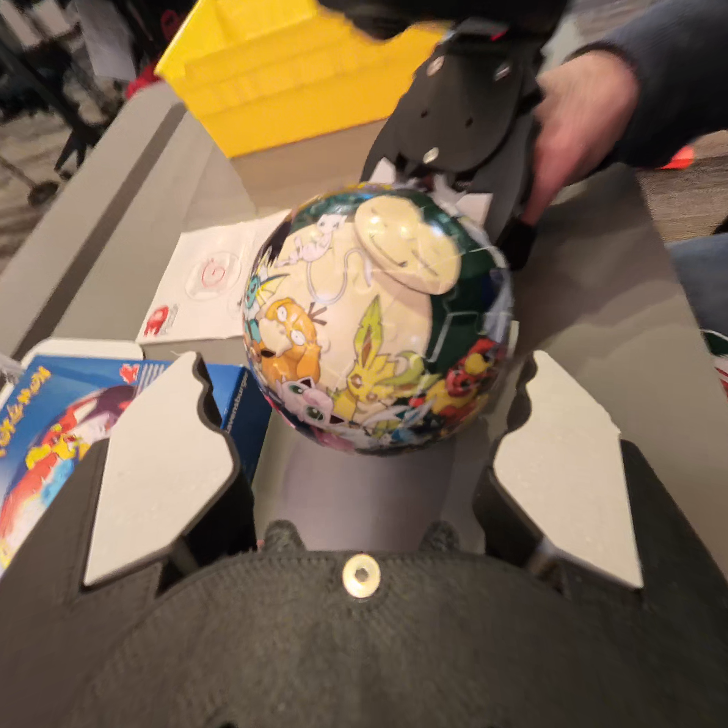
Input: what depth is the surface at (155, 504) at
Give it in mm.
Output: 63
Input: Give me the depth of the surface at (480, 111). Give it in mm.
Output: 145
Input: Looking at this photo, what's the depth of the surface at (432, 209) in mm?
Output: 101
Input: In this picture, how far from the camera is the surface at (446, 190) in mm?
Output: 183
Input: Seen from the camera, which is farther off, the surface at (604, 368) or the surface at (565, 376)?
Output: surface at (604, 368)
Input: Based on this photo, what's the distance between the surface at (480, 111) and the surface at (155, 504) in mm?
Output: 197
